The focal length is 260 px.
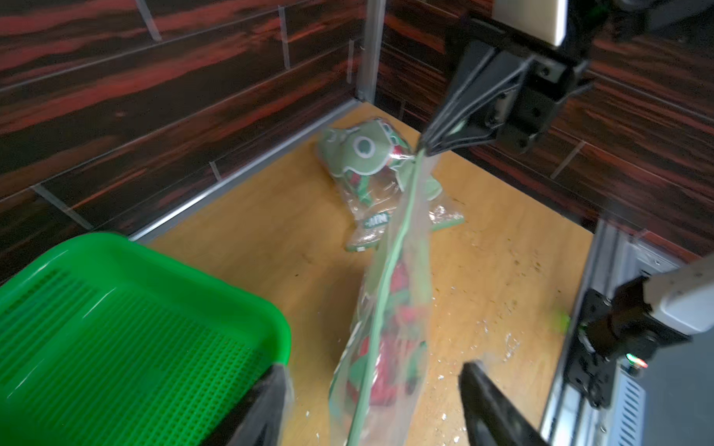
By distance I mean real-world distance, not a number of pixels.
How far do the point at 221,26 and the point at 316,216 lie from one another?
342 mm

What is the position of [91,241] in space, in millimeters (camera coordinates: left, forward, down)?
(376, 386, 24)

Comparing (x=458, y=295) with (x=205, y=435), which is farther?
(x=458, y=295)

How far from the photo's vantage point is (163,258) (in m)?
0.380

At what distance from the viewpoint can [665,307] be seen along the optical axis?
316mm

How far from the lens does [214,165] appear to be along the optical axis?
1.895ft

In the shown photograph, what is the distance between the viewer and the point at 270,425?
0.272 ft

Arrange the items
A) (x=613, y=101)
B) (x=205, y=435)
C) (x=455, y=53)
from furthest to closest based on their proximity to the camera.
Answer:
1. (x=613, y=101)
2. (x=205, y=435)
3. (x=455, y=53)

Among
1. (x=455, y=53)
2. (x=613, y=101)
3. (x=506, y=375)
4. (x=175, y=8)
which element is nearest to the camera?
(x=455, y=53)

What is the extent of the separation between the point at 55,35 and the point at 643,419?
3.067ft

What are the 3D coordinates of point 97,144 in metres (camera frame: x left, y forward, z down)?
(0.375, 0.397, -0.106)

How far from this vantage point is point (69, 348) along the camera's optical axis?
394 mm

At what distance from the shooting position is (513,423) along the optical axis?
0.212 ft

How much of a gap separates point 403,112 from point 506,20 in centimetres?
64.6

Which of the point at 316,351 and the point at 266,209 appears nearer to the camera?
the point at 316,351

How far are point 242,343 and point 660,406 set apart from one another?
682 mm

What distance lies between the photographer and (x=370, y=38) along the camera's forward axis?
2.374 ft

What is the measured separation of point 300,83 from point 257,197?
282 mm

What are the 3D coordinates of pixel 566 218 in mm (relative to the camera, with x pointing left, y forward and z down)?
(-556, 671, -12)

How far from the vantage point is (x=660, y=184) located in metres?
0.508

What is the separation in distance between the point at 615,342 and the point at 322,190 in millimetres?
582

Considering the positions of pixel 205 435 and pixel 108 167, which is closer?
pixel 205 435

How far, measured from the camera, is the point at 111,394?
14.48 inches
